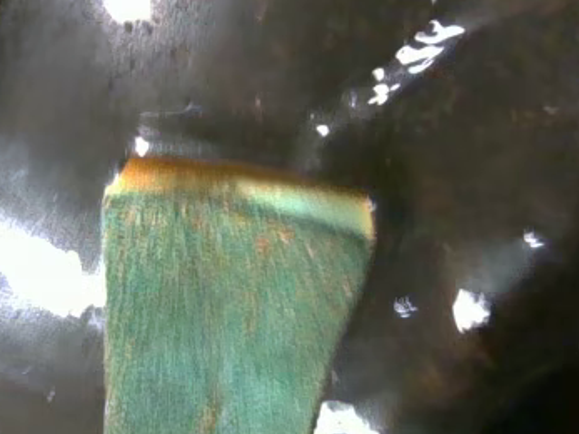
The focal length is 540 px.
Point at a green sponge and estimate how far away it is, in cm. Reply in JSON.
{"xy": [236, 252], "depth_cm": 11.0}
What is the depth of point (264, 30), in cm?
11.8
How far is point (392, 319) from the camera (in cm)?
14.8
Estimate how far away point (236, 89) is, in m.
0.124
